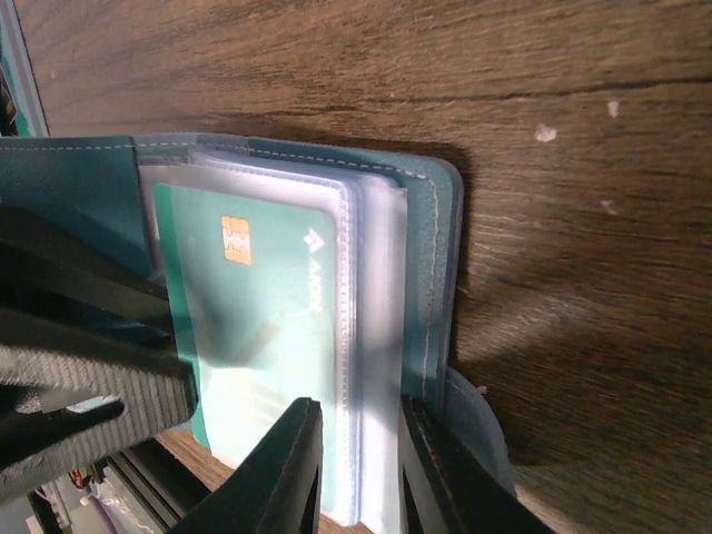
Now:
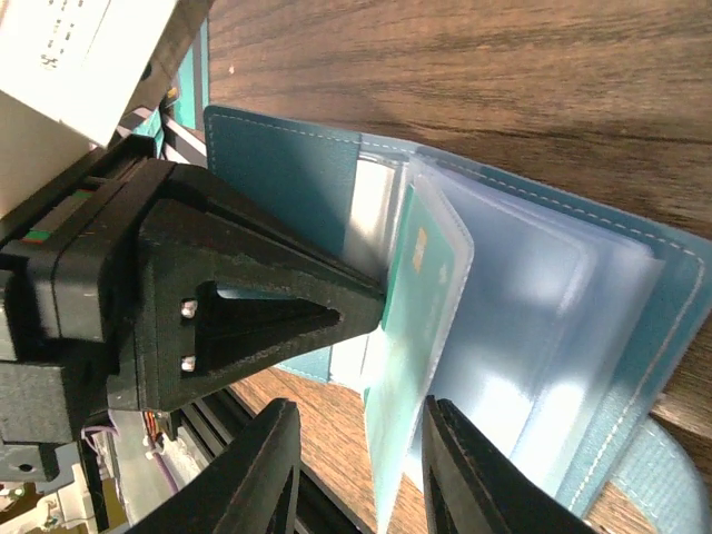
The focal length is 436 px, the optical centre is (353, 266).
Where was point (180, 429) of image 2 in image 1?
[106, 471]
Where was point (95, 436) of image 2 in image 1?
[44, 486]
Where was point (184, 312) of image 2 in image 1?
out of view
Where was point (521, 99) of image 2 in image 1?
[297, 71]
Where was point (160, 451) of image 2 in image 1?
[95, 494]
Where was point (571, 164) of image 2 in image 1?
[354, 139]
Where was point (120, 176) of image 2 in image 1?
out of view
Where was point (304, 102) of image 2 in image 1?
[120, 103]
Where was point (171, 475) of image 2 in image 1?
[109, 517]
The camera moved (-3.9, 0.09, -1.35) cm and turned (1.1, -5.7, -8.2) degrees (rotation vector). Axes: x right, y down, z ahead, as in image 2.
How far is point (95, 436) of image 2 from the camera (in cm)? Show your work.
Match in image 1: (44, 486)
Lens distortion: small
Without the rotation = (44, 486) rotated by (-1.1, 5.7, 8.2) degrees = (76, 441)
Disparity in x = 76 - 95 = -19 px
Pixels from centre = 76 - 353 = -277 px
Depth = (focal length * move right - pixels from centre * move ahead) / disparity = (436 * (-3.9) - (-277) * (-1.35)) / (-19) = (-1700.4 - 373.95) / (-19) = -2074.35 / (-19) = 109.2 cm
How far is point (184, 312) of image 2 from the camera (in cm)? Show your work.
Match in image 1: out of view, so can't triangulate
Estimated depth ≈ 12.0 cm
